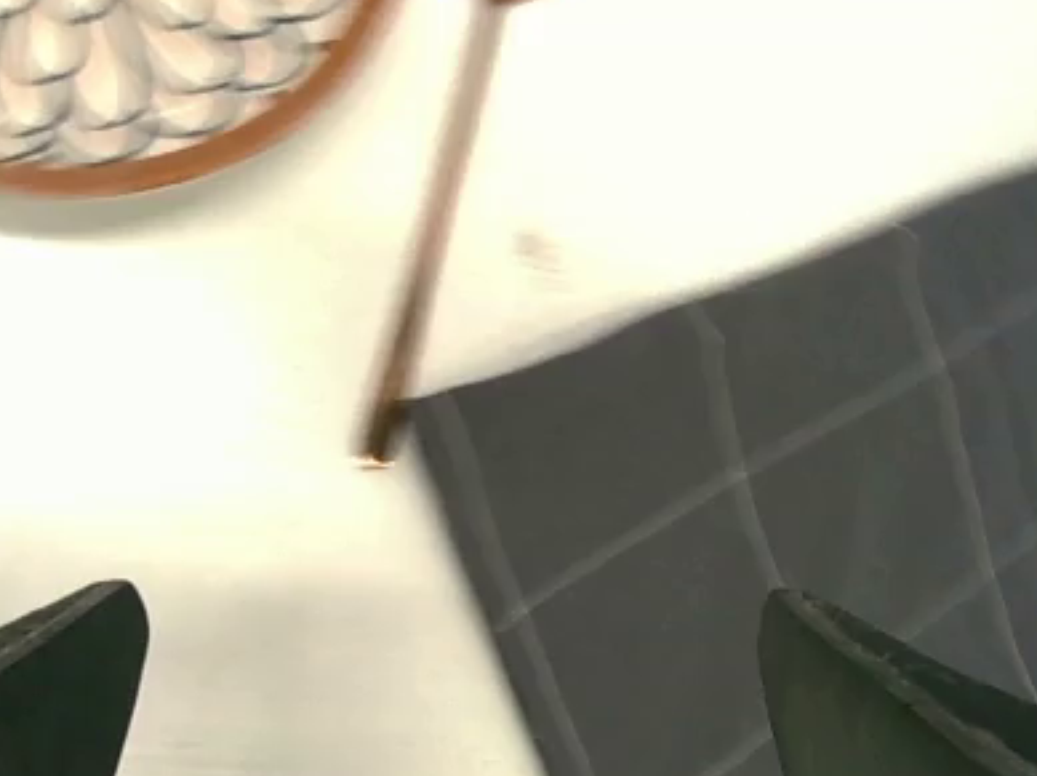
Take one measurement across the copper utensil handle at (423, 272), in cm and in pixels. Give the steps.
Actual size ≈ 15.3 cm
Edge pixels: (373, 465), (494, 6)
Size in the image = sqrt((494 - 373)^2 + (465 - 6)^2) = 475 px
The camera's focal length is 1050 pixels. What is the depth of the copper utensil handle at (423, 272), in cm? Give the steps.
Distance = focal length * actual size / size in the image = 1050 * 15.3 / 475 = 33.8 cm
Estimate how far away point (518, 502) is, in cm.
33.2
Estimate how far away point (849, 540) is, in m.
0.386
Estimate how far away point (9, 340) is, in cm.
27.8
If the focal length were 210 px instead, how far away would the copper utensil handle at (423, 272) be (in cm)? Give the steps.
Distance = focal length * actual size / size in the image = 210 * 15.3 / 475 = 6.8 cm
